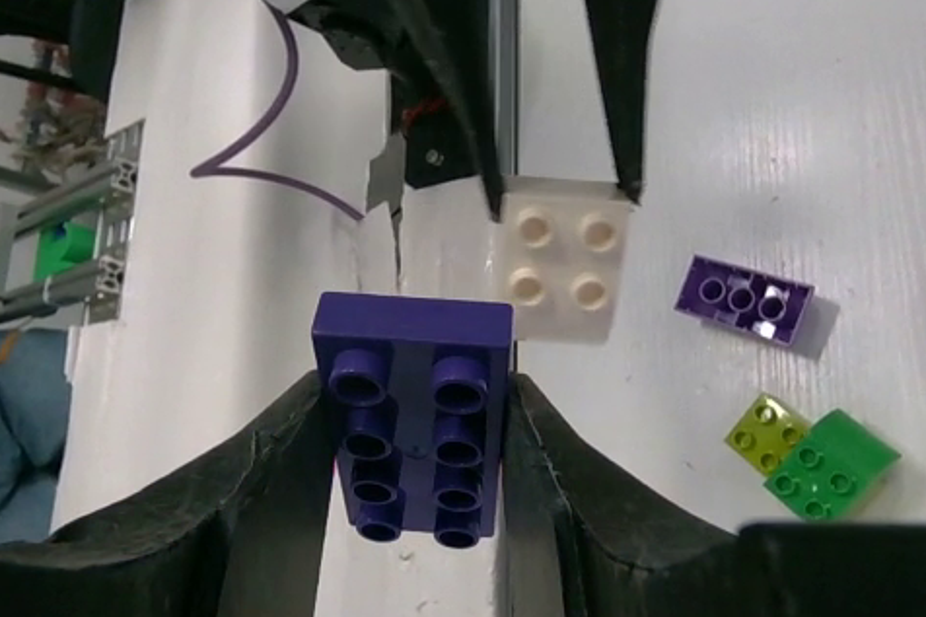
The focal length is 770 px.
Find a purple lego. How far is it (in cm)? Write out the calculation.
Pixel: (761, 306)
Endpoints: (686, 279), (802, 318)
Span in the image = √((802 − 686)² + (318 − 279)²) = 122 px
Real span ≈ 6.0 cm
Depth = focal length × real span ÷ span in the image = 770 × 6.0 ÷ 122 = 37.9 cm
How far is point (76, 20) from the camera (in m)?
1.51
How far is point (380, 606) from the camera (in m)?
0.51
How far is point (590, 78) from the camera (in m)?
0.50
